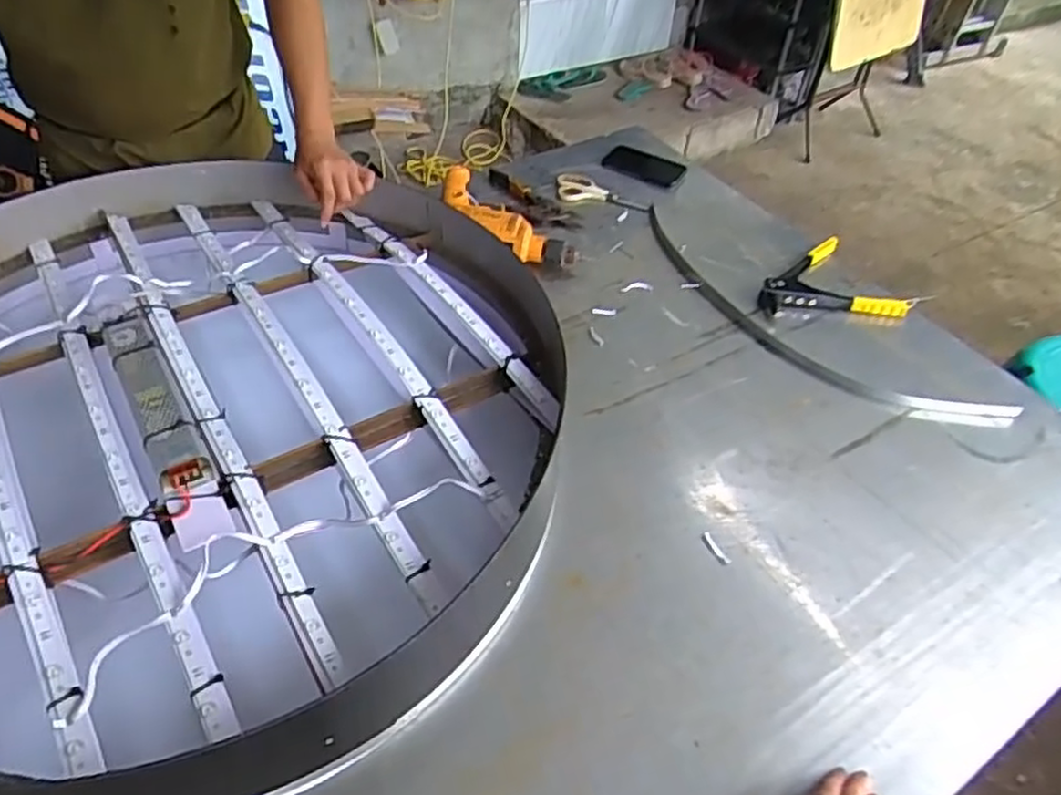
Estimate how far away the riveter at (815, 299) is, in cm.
125.9
